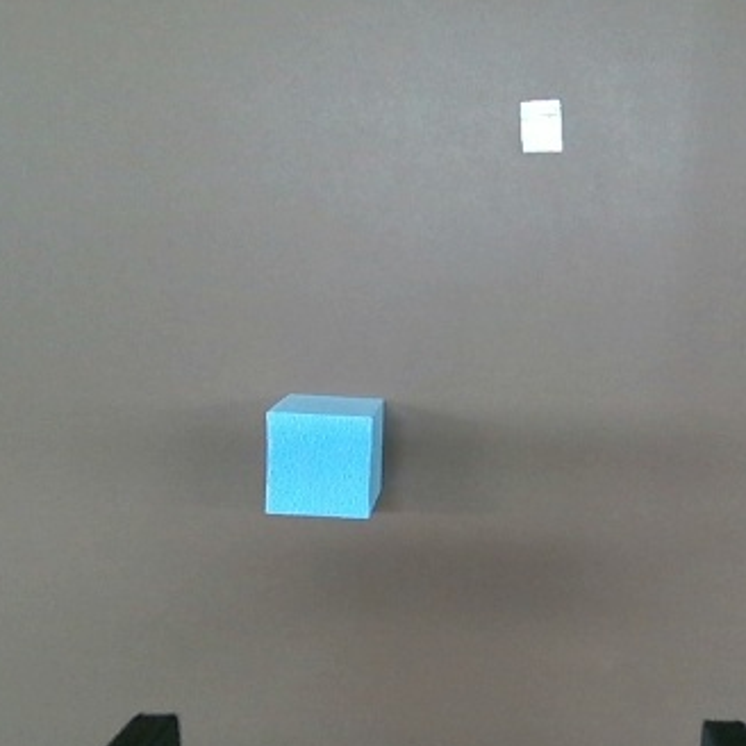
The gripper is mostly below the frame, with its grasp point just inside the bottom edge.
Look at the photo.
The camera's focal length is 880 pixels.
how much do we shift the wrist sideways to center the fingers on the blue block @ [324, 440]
0.090 m to the left
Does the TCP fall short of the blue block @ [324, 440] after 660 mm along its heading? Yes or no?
no
